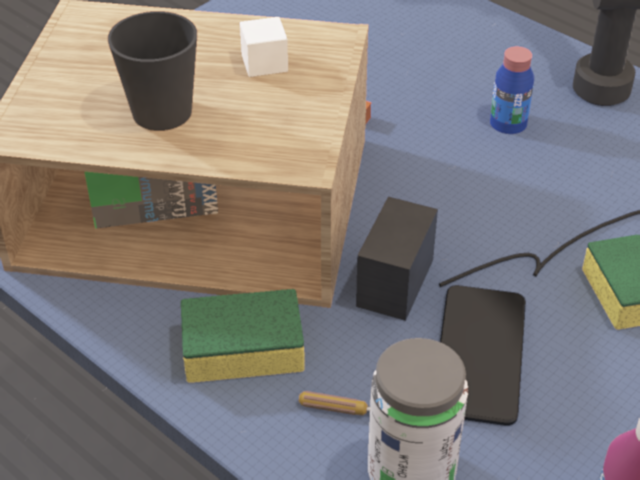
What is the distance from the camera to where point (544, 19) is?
3175 mm

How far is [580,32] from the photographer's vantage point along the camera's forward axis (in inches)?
123.12

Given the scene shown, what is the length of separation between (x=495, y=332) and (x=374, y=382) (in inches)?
8.71

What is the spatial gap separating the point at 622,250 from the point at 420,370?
0.331m

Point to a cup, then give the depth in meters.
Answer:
(156, 80), 1.004 meters

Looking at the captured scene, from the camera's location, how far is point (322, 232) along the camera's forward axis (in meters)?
1.033

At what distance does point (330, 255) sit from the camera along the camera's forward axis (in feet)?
3.452

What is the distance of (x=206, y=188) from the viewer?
45.70 inches

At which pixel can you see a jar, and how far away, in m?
(416, 412), 0.853 m

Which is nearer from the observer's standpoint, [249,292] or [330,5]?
[249,292]

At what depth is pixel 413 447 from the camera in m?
0.879

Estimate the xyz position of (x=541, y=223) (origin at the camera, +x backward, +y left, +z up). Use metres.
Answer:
(-1.189, -0.233, 0.017)

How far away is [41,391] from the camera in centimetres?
222.7

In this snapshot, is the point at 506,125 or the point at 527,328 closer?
the point at 527,328

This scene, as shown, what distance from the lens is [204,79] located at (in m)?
1.113

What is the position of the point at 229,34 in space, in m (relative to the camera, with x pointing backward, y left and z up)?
(-1.170, 0.094, 0.213)

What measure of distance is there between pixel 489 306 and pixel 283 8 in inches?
22.93

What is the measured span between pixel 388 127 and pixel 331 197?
0.324 m
